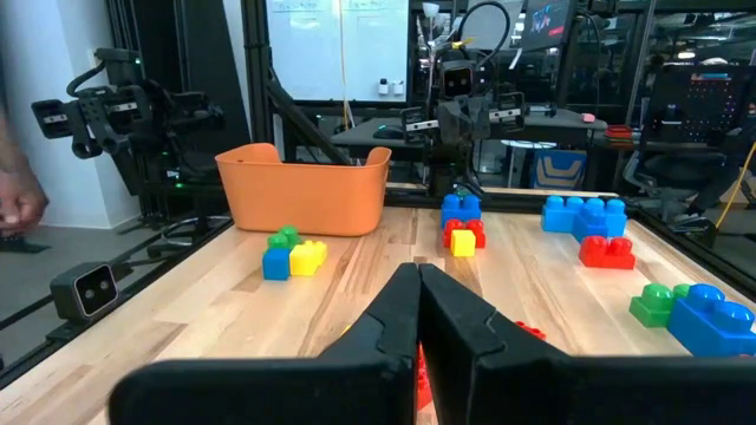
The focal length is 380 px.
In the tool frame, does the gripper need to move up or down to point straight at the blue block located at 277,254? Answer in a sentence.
To aim directly at the blue block located at 277,254, the end effector must shift, in its own frame, down.
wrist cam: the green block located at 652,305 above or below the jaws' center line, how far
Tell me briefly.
Looks like 177mm down.
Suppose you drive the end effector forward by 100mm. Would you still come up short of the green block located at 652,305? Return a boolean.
true
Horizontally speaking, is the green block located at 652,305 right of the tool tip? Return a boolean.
true
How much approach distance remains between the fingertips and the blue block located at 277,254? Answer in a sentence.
The blue block located at 277,254 is 335mm ahead.
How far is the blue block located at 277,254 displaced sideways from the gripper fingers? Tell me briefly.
Roughly 147mm left for the blue block located at 277,254.
